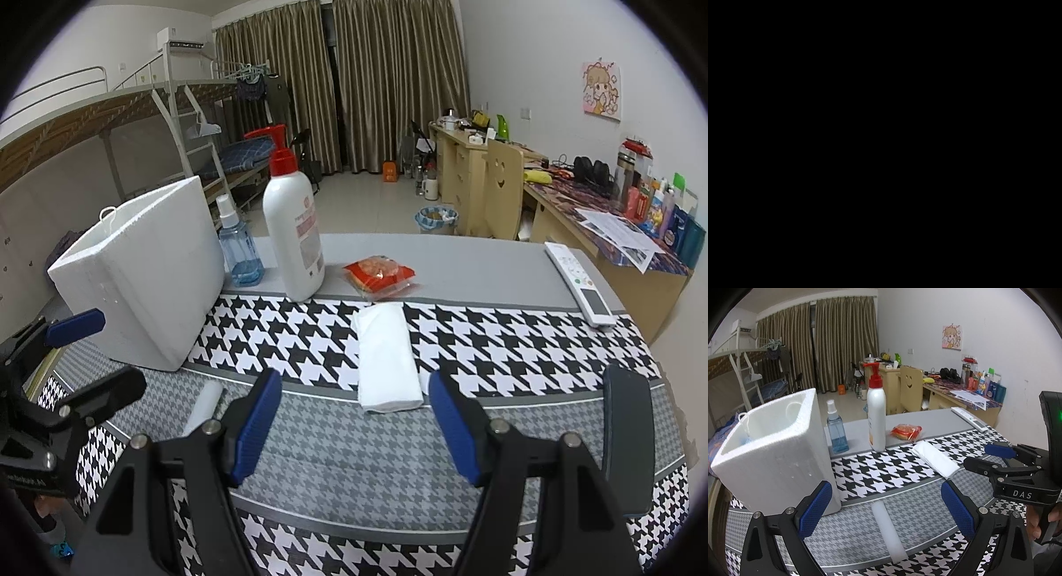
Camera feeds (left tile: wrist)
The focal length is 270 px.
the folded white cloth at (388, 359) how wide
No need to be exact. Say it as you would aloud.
Forty-eight millimetres
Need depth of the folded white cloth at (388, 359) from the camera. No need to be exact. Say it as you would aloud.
Two hundred twenty-six millimetres
